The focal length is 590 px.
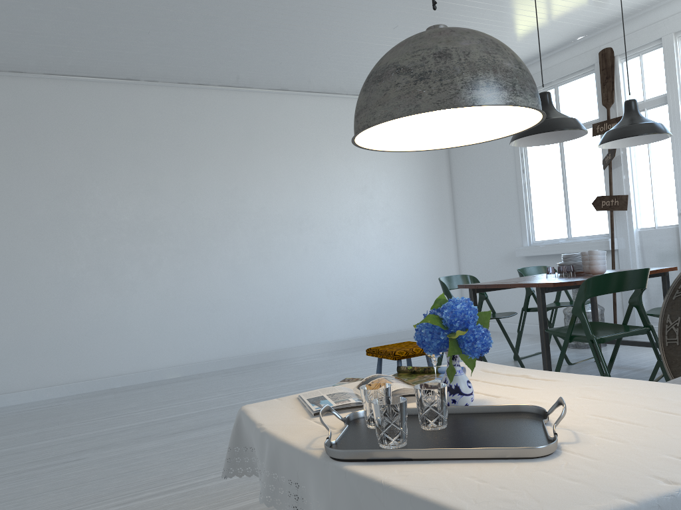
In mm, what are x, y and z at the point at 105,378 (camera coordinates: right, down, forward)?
(-2743, 1315, 6881)

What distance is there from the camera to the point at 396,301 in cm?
888

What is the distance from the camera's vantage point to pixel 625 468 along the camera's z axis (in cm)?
126

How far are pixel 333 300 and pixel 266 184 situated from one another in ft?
6.14

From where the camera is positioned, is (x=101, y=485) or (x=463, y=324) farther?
(x=101, y=485)

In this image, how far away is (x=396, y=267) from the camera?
8906mm

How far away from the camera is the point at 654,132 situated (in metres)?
5.39

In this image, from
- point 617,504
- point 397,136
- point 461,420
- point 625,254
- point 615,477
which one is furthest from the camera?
point 625,254

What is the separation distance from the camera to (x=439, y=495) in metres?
1.20

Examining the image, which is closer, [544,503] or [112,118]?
[544,503]

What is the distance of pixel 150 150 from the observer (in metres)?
7.26

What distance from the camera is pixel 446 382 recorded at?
1.81 metres

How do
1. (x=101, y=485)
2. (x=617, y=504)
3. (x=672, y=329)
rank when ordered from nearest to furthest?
1. (x=617, y=504)
2. (x=101, y=485)
3. (x=672, y=329)

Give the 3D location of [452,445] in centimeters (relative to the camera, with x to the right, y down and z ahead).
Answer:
(28, 45, 149)

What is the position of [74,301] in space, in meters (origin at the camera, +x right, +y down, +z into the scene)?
(-3.06, 0.41, 6.77)

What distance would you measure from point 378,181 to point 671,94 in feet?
13.0

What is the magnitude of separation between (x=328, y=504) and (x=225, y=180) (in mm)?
6619

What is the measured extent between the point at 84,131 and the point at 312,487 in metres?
6.47

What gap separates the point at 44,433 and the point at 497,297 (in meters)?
6.22

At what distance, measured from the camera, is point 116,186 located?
7.05m

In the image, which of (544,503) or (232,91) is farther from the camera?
(232,91)

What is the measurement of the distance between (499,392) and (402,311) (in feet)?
22.7

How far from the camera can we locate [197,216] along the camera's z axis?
7.50 m
